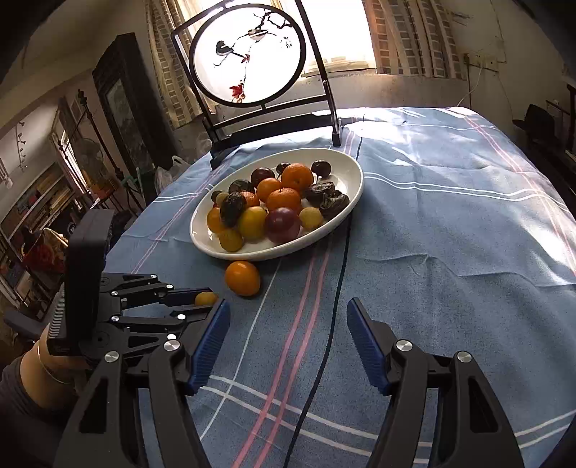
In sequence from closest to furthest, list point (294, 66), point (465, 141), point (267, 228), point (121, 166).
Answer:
point (267, 228) → point (465, 141) → point (294, 66) → point (121, 166)

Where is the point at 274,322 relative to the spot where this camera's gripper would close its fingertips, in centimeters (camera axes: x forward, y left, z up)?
(6.4, 1.4, -3.3)

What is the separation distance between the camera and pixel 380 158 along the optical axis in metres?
0.353

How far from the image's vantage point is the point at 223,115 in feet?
4.041

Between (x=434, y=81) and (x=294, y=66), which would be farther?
(x=434, y=81)

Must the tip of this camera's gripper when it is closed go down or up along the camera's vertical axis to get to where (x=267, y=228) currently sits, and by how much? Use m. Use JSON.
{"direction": "up", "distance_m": 0.055}

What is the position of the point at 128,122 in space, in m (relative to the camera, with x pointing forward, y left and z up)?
(1.197, 1.264, 0.963)

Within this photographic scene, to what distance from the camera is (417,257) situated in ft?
0.576

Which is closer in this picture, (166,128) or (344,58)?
(344,58)

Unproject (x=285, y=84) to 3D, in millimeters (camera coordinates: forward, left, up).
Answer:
(433, 10, 389)

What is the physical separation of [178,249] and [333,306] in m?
0.255

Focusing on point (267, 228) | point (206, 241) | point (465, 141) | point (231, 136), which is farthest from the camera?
point (231, 136)

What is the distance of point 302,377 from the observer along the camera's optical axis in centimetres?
14.6

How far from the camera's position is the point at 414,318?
0.145 meters

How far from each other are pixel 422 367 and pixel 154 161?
1.869m

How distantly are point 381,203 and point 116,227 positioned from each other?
336.3cm

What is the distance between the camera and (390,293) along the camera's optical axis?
0.562ft

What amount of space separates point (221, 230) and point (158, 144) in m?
1.564

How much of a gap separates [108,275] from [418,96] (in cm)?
131.1

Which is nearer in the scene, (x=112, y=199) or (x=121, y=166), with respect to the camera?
(x=121, y=166)

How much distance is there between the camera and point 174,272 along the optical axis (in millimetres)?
285

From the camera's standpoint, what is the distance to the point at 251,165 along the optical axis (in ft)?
1.297

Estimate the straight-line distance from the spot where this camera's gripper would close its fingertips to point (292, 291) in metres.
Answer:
0.084

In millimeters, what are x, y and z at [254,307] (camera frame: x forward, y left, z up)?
(211, 35, -62)

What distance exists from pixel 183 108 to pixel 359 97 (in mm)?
996

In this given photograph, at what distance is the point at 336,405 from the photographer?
4.80 inches

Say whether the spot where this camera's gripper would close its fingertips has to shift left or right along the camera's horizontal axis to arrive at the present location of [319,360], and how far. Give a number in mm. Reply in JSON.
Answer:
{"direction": "right", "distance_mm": 22}
